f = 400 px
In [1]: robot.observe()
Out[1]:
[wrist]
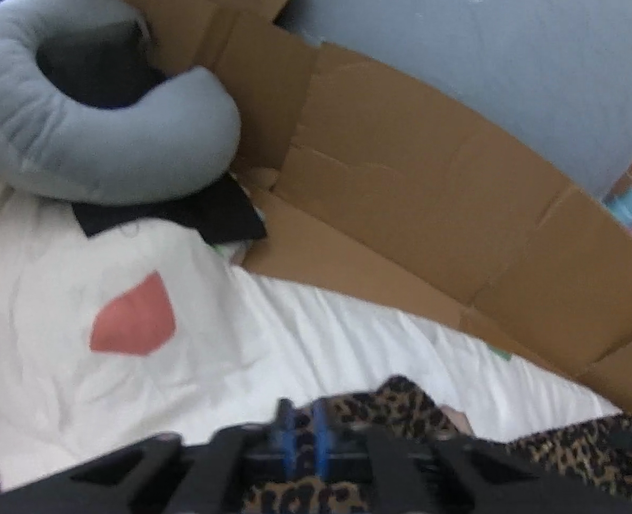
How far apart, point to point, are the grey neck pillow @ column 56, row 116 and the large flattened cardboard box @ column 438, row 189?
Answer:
~37.7 cm
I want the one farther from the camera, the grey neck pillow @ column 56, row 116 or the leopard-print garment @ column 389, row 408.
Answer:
the leopard-print garment
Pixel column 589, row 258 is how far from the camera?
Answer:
~35.0 cm
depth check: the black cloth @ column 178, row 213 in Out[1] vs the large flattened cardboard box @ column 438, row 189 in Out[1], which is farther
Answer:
the large flattened cardboard box
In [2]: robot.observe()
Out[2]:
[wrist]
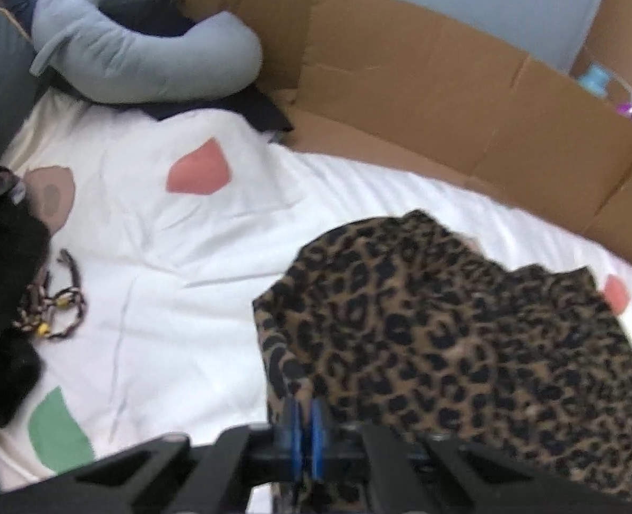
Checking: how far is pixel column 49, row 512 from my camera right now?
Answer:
~4.8 cm
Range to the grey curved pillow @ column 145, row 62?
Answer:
~35.9 cm
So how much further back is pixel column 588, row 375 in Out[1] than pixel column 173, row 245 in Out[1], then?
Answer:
~9.4 cm
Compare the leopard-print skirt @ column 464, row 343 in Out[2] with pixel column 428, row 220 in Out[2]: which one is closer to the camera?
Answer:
the leopard-print skirt @ column 464, row 343 in Out[2]
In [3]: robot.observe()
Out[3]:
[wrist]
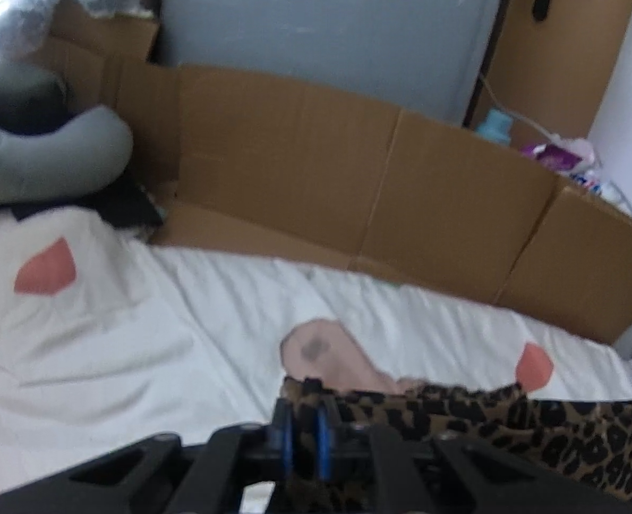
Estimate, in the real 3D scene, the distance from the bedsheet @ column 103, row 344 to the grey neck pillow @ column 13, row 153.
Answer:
~25.0 cm
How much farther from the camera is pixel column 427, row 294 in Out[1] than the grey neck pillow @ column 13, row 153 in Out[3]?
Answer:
13.7 cm
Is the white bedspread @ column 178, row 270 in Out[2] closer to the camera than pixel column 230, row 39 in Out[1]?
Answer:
yes
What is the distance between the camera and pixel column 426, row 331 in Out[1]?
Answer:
~42.3 cm
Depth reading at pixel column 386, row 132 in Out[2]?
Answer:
~57.3 cm
